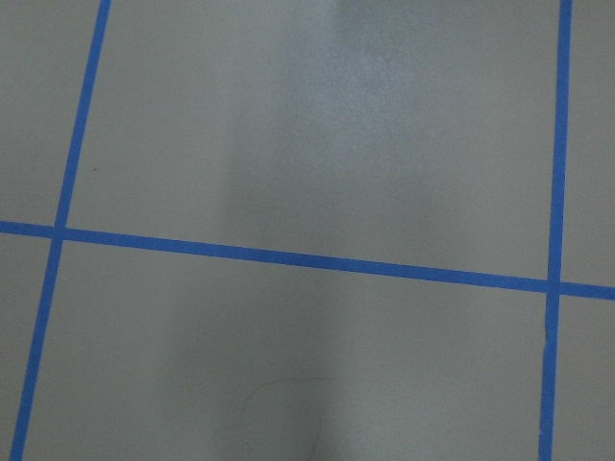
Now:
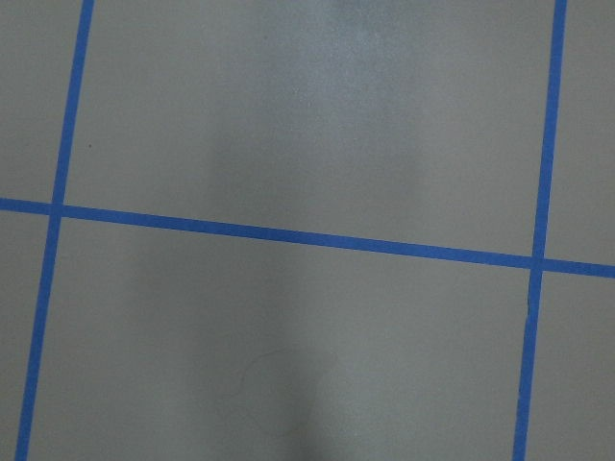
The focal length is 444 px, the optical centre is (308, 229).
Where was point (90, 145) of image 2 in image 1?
[95, 169]
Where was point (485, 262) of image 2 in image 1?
[498, 286]
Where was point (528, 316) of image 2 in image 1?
[546, 343]
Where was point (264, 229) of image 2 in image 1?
[267, 251]
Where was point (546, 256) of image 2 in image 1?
[562, 280]
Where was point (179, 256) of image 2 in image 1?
[180, 280]
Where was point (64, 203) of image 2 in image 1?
[67, 226]
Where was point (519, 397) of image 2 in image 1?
[540, 432]
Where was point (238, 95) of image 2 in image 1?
[243, 118]
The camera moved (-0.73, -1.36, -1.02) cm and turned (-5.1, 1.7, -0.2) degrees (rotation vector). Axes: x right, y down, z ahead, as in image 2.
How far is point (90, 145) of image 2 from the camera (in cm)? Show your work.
Same point in image 1: (95, 169)
Lens distortion: small
Without the rotation = (95, 169) rotated by (5.1, -1.7, 0.2) degrees = (75, 126)
Shift in y = 126 − 145 = -19 px
Pixels from centre = 126 − 229 = -103 px
Depth = (focal length × move down − pixels from centre × move ahead) / shift = (444 × (-1.36) − (-103) × (-1.02)) / (-19) = (-603.84 − 105.06) / (-19) = -708.9 / (-19) = 37.3 cm
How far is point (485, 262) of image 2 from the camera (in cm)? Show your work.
Same point in image 1: (498, 286)
Lens distortion: small
Without the rotation = (498, 286) rotated by (5.1, -1.7, 0.2) degrees = (481, 246)
Shift in y = 246 − 262 = -16 px
Pixels from centre = 246 − 229 = 17 px
Depth = (focal length × move down − pixels from centre × move ahead) / shift = (444 × (-1.36) − 17 × (-1.02)) / (-16) = (-603.84 − (-17.34)) / (-16) = -586.5 / (-16) = 36.7 cm
